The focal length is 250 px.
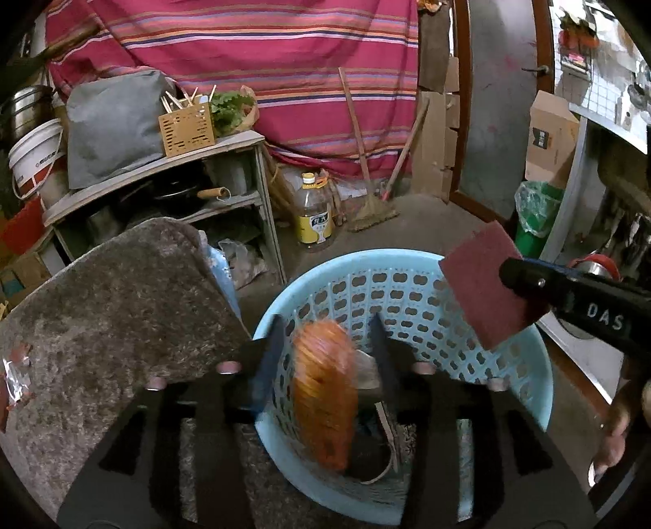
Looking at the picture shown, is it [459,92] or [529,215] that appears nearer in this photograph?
[529,215]

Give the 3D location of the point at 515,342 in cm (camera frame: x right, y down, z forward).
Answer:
(18.6, 8.1, 18.4)

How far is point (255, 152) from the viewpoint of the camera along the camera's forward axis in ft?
2.133

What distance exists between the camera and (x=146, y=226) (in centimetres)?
34.3

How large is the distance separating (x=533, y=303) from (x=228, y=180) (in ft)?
2.668

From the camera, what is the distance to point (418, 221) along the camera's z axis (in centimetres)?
129.8

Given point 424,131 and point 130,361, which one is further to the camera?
point 424,131

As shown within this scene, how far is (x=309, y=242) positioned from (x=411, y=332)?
2.695ft

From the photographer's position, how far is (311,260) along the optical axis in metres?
1.071

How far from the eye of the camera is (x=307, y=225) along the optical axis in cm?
104.6

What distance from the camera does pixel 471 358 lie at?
0.800 feet

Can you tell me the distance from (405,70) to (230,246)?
128.8 cm

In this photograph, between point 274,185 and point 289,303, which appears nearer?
point 289,303

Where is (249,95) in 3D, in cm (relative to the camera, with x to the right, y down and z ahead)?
(-27.6, -59.5, 74.4)

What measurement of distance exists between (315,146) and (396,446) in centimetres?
119.1

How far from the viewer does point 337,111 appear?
3.517 ft

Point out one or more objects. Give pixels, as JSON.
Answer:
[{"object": "blurred orange wrapper", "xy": [324, 403]}, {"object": "blue basket", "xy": [540, 380]}]

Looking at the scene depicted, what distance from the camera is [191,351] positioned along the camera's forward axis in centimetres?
17.6
